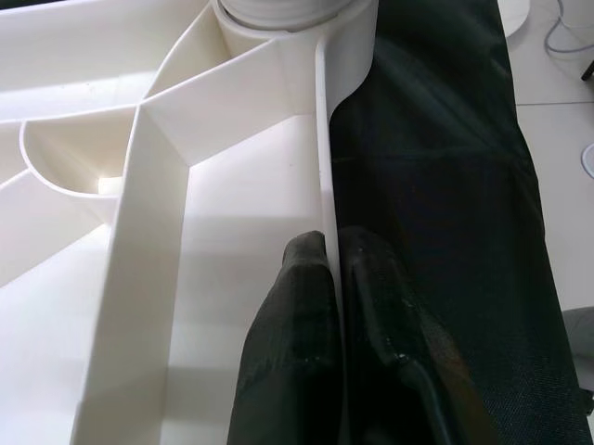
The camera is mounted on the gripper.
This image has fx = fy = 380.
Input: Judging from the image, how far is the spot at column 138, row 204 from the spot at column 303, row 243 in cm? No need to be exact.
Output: 7
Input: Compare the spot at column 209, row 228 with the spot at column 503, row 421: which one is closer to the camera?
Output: spot at column 503, row 421
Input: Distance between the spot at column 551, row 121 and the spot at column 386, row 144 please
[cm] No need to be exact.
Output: 91
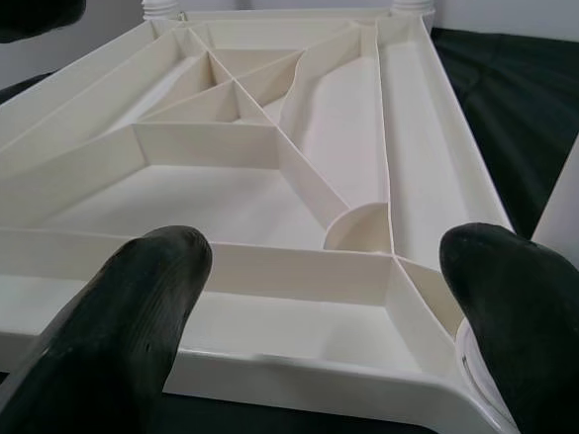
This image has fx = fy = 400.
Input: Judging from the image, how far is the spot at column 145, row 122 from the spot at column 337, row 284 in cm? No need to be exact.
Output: 17
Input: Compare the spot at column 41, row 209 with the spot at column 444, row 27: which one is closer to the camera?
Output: spot at column 41, row 209
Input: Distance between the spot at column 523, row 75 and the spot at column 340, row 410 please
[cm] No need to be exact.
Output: 45
